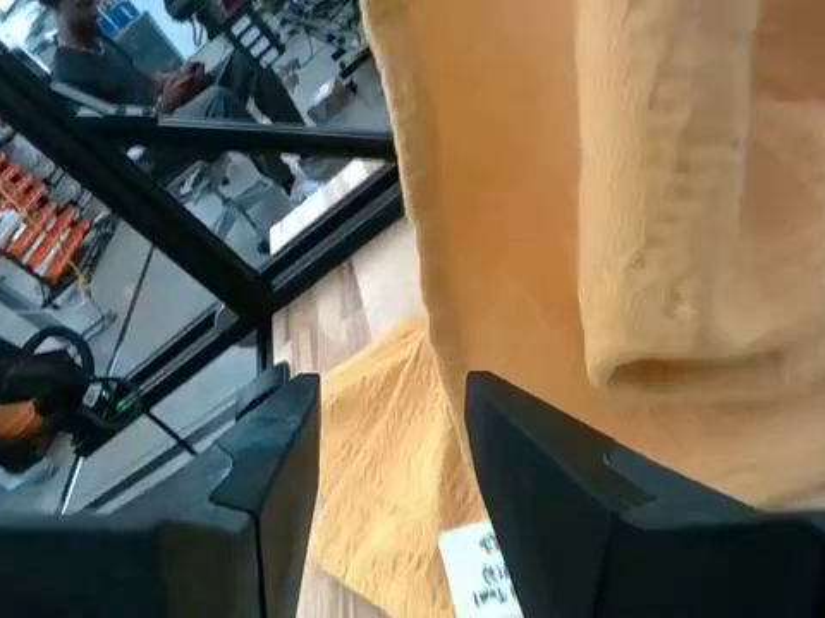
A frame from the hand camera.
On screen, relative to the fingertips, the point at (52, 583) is lower.
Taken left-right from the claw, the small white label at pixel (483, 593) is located 0.049 m to the right.
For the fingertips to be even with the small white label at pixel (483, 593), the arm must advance 0.078 m.
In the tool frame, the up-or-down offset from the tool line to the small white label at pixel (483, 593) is 0.138 m down.
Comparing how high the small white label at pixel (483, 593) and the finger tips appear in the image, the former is lower.
